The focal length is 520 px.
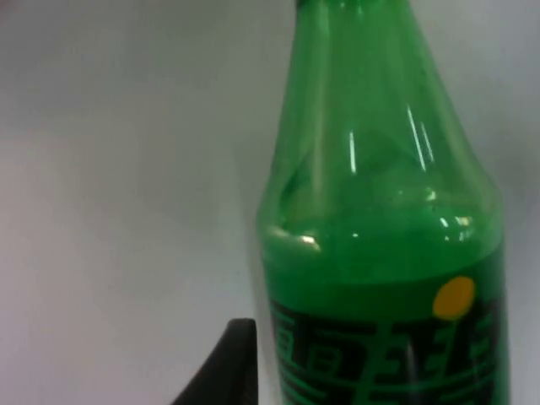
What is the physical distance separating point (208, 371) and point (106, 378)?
3.93 inches

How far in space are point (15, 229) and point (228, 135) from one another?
72 millimetres

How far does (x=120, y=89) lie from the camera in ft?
0.507

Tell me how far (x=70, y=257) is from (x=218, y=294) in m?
0.049

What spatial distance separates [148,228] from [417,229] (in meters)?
0.083

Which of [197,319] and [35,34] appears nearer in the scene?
[35,34]

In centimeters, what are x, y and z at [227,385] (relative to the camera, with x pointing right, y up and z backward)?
(-0.8, -2.9, -8.7)

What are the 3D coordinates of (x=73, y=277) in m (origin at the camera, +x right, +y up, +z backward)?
(-0.064, -0.021, -0.167)

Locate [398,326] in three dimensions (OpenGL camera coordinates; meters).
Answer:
(0.035, -0.032, -0.146)

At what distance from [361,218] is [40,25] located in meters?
0.108

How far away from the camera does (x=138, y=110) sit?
0.512 feet

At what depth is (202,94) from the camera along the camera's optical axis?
0.512ft

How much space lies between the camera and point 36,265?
0.165m

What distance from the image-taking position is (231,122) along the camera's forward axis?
0.159m

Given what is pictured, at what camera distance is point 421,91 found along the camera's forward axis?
0.518ft

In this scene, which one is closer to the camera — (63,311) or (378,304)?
(378,304)

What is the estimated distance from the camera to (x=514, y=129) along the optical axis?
165mm

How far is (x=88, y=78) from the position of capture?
0.153 metres

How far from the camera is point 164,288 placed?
0.170 m
